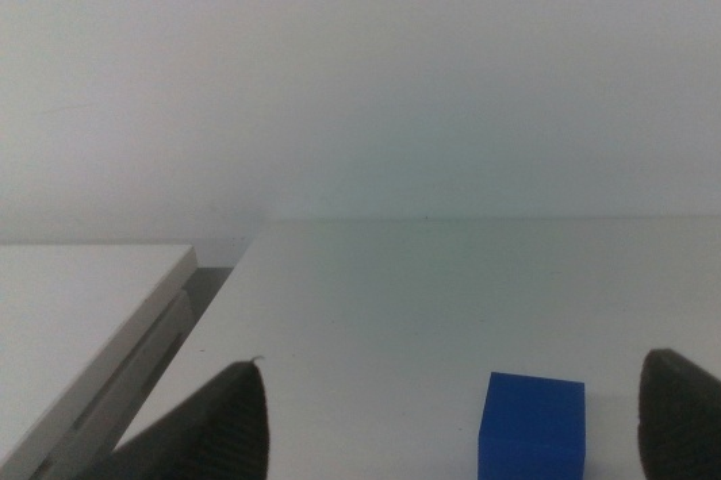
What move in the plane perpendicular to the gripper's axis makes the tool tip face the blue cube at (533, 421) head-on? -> I'd say 4.5 centimeters right and 11.5 centimeters down.
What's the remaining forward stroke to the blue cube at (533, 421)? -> Around 14.7 centimeters to go.
